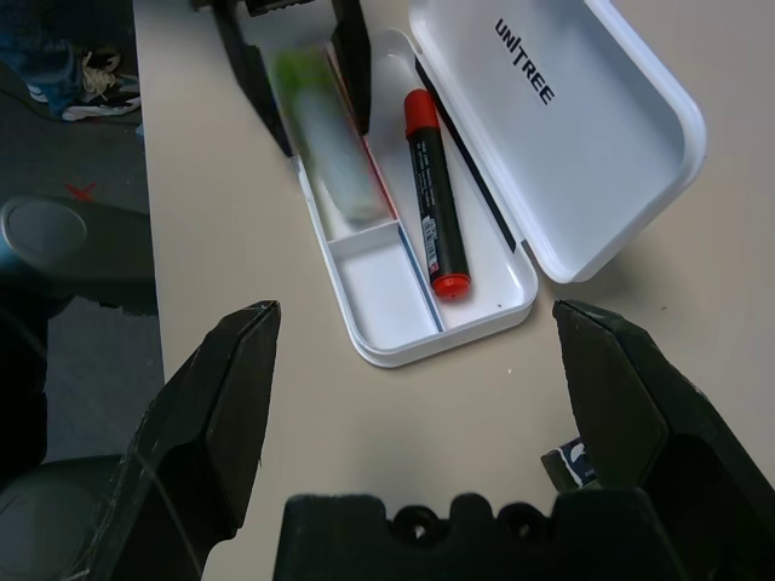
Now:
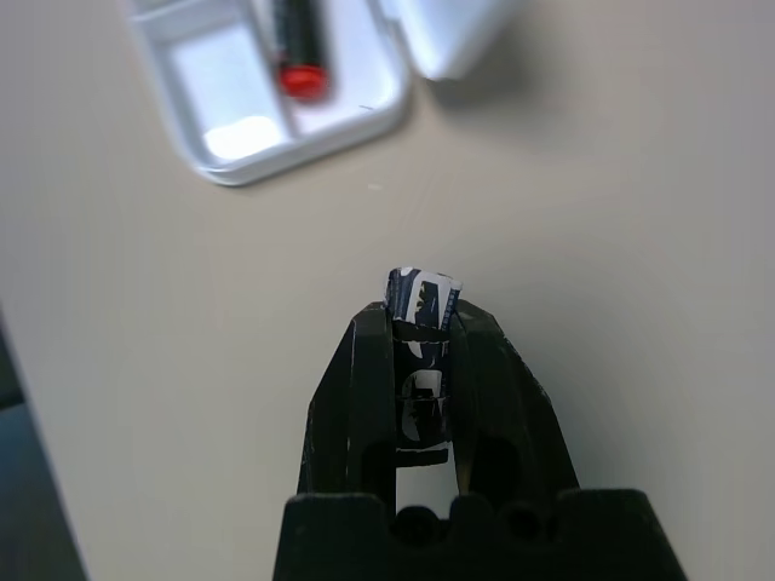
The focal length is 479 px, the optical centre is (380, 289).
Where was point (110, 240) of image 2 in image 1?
[282, 412]
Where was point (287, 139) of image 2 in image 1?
[437, 331]
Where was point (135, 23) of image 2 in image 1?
[317, 245]
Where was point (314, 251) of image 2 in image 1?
[462, 426]
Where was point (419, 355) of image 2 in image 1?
hidden
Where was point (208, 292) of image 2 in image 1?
[365, 463]
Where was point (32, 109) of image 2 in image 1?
[232, 305]
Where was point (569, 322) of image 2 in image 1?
hidden
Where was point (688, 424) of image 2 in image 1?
out of view
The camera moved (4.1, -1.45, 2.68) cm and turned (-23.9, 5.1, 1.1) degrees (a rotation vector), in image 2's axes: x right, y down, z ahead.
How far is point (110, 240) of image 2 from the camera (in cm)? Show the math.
Match in image 1: (282, 412)
Lens distortion: small
With the camera's turn undone = (282, 412) rotated by (23.9, -5.1, -1.1) degrees = (239, 211)
Shift in x = 239 - 110 = 129 px
Pixels from centre = 239 - 380 = -141 px
Depth = (focal length × move right - pixels from centre × move ahead) / shift = (479 × 4.1 - (-141) × 2.68) / 129 = (1963.9 - (-377.88)) / 129 = 2341.78 / 129 = 18.2 cm
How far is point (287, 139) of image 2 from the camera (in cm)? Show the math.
Match in image 1: (437, 331)
Lens distortion: small
With the camera's turn undone = (437, 331) rotated by (23.9, -5.1, -1.1) degrees = (394, 125)
Shift in x = 394 - 287 = 107 px
Pixels from centre = 394 - 380 = 14 px
Depth = (focal length × move right - pixels from centre × move ahead) / shift = (479 × 4.1 - 14 × 2.68) / 107 = (1963.9 - 37.52) / 107 = 1926.38 / 107 = 18.0 cm
